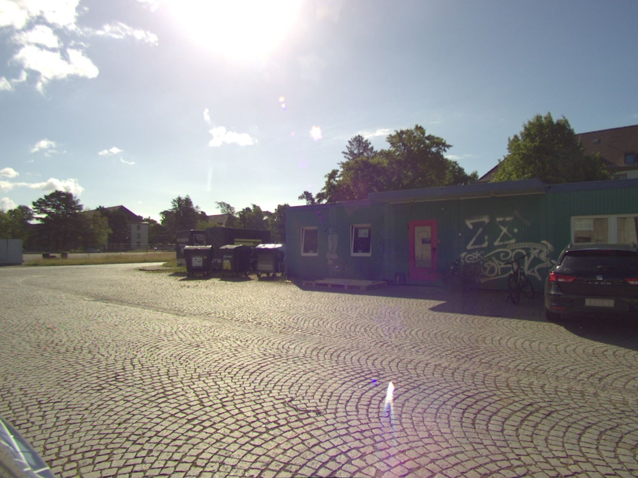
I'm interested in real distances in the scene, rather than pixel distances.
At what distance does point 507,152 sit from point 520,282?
101ft

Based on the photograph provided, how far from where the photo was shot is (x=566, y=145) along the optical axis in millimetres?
32775

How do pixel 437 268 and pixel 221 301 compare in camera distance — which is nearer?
pixel 221 301

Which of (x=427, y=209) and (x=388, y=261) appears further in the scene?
(x=388, y=261)

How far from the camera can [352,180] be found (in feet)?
132

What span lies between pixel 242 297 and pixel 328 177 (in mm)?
28552

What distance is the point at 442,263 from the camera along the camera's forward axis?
42.0 ft

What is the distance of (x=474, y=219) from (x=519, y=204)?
1.33 metres

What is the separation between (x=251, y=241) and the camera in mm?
22446

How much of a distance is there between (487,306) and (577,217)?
380 centimetres

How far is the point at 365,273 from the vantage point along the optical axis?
47.6ft

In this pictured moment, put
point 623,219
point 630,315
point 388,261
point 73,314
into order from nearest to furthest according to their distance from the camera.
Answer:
1. point 630,315
2. point 73,314
3. point 623,219
4. point 388,261

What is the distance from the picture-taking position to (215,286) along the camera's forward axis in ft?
51.5

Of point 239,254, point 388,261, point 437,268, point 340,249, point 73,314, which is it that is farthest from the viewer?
point 239,254

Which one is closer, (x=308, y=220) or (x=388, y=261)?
(x=388, y=261)

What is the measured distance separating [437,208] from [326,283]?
491 cm

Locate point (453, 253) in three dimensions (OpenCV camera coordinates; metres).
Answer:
(4.27, 0.45, 12.59)

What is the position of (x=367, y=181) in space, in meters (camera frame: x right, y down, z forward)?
(4.66, -5.45, 38.31)

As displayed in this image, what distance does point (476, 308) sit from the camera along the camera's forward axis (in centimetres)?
927

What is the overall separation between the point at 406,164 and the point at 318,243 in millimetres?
23625

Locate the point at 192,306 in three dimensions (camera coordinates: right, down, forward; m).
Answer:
(-3.41, 1.77, 10.82)

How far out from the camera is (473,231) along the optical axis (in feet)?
40.0

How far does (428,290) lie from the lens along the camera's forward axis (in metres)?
13.1
